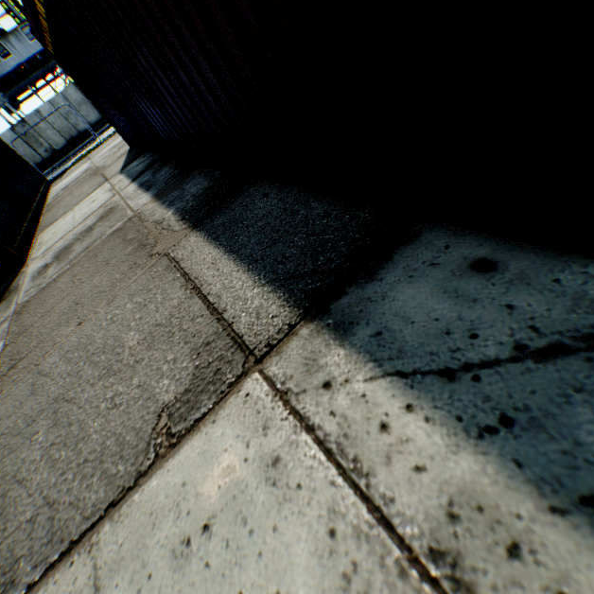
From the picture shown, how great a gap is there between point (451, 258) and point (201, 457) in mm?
1441

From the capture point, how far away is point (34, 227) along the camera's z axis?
7.74m

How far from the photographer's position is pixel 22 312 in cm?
390

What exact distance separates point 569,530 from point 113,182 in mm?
8506

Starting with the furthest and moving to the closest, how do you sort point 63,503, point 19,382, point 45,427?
point 19,382 > point 45,427 > point 63,503

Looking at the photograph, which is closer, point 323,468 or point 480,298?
point 323,468

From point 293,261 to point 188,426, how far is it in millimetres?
1096

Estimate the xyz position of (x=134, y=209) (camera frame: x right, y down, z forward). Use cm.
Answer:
(-243, -131, 453)

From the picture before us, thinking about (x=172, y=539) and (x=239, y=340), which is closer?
(x=172, y=539)

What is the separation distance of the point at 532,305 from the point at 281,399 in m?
1.05

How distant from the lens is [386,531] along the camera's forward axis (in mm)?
895

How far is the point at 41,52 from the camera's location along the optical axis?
84.4ft

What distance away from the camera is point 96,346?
2423 millimetres

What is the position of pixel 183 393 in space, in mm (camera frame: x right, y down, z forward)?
(-615, 527, 1638)

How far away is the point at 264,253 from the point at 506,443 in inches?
66.1

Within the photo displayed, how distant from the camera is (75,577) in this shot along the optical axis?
1.26 meters

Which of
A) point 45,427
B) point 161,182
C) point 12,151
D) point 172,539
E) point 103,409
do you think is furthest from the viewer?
point 12,151

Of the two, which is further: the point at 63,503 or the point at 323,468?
the point at 63,503

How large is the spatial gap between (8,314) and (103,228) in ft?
5.62

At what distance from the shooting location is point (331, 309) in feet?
5.03

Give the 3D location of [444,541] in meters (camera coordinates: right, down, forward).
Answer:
(0.40, 0.67, 0.83)

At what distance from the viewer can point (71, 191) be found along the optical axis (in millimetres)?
9347

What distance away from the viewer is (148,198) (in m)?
4.56
